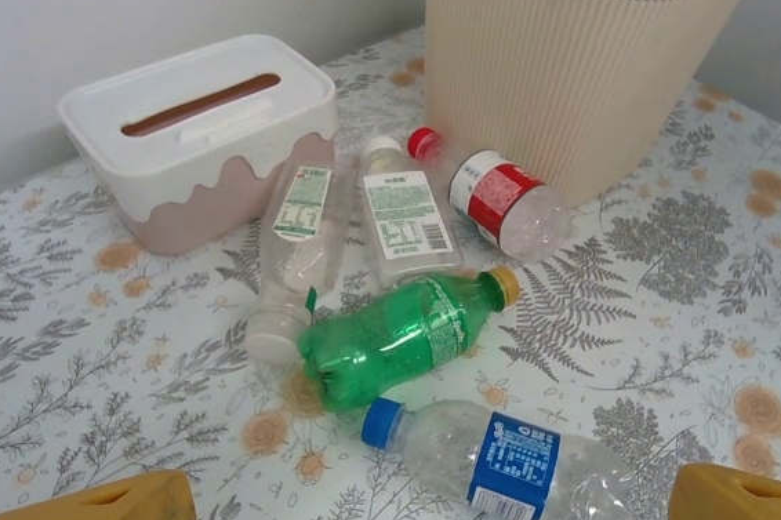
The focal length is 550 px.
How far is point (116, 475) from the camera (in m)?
0.33
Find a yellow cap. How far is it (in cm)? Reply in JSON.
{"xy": [505, 286], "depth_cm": 38.8}
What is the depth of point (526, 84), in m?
0.42
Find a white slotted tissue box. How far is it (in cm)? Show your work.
Position in the image: (199, 119)
Edge pixels: (103, 185), (324, 74)
Apparent size = sqrt((324 - 103)^2 + (185 - 74)^2) = 247 px
Physical size: about 19.3 cm
Distance = focal length * physical size / apparent size = 550 * 19.3 / 247 = 43.0 cm
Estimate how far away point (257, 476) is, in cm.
33.6
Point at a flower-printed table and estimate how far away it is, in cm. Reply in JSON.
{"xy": [703, 251], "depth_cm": 49.2}
